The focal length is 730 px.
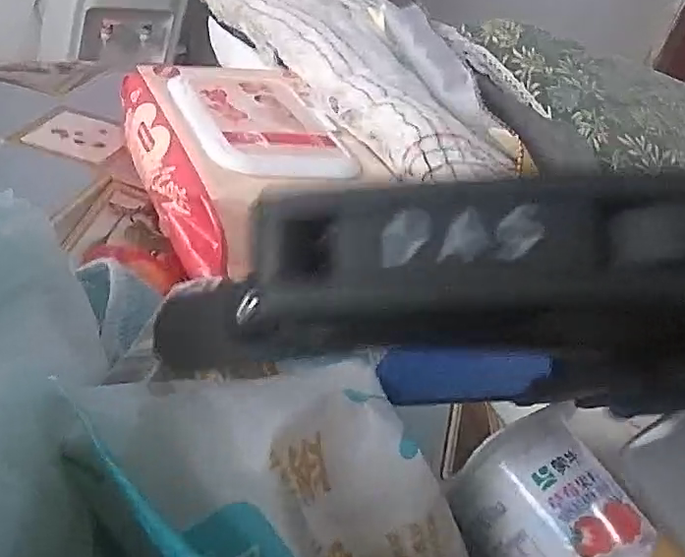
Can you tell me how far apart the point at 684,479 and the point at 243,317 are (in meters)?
0.10

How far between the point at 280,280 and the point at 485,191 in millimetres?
36

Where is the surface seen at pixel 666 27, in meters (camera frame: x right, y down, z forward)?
(1.282, -1.053, 2.643)

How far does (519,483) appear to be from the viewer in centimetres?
22.1

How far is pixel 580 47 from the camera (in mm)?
697

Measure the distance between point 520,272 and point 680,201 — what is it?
27 mm

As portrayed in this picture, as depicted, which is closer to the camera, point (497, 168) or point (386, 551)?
point (386, 551)

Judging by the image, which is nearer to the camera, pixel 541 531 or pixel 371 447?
pixel 371 447

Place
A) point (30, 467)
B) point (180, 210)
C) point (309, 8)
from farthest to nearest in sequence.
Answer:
point (309, 8) → point (180, 210) → point (30, 467)

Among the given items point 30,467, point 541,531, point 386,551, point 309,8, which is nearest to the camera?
point 30,467

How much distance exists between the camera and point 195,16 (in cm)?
165.9

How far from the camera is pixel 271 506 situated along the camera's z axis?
155 millimetres

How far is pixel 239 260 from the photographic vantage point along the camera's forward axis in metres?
0.32

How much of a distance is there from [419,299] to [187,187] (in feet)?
0.77

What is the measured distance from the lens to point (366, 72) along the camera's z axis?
44.2 centimetres

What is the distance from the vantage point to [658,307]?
10.4 cm

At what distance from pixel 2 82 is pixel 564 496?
45.6 centimetres

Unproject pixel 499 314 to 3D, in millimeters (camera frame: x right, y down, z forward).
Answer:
(24, 5, 113)

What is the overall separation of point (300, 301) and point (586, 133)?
0.51 meters

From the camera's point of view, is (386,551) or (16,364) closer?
(16,364)

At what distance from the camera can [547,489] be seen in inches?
8.72

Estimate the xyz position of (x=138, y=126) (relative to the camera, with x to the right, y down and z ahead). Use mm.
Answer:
(-109, -86, 391)

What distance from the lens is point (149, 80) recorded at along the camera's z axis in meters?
0.40
